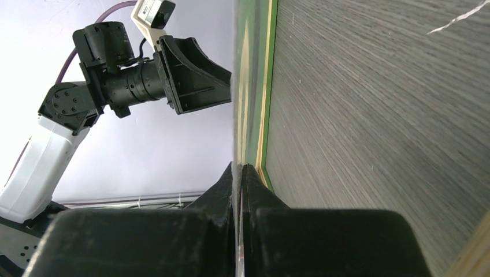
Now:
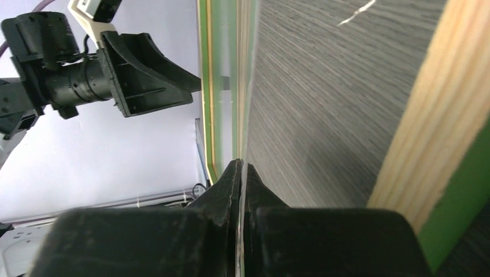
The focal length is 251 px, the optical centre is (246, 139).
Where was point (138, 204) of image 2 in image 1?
[179, 199]
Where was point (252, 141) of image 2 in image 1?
[307, 147]
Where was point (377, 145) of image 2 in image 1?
[468, 158]
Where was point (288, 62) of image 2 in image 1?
[359, 69]
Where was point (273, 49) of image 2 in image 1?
[342, 57]
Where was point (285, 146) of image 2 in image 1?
[347, 154]
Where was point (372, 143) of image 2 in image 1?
[462, 156]
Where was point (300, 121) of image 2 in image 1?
[370, 129]
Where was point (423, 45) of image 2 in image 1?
out of view
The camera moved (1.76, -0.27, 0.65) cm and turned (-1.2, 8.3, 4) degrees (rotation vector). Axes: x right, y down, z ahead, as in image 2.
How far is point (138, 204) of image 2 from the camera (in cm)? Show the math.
In image 1: (179, 199)
Lens distortion: small
Corrected for the turn = (179, 199) rotated by (1.2, -8.3, -4) degrees = (143, 202)
Parallax in x = 143 − 138 = 5 px, too small to triangulate
Depth ≈ 79.8 cm
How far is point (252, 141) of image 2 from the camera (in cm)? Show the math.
In image 1: (307, 147)
Lens distortion: small
Corrected for the turn = (307, 147) rotated by (1.2, -8.3, -4) degrees = (270, 139)
Parallax in x = 270 − 252 = 18 px
Pixels from centre = 270 − 246 = 24 px
Depth = (focal length × move right − pixels from centre × move ahead) ÷ parallax = (251 × 1.76 − 24 × 0.65) ÷ 18 = (441.76 − 15.6) ÷ 18 = 426.16 ÷ 18 = 23.7 cm
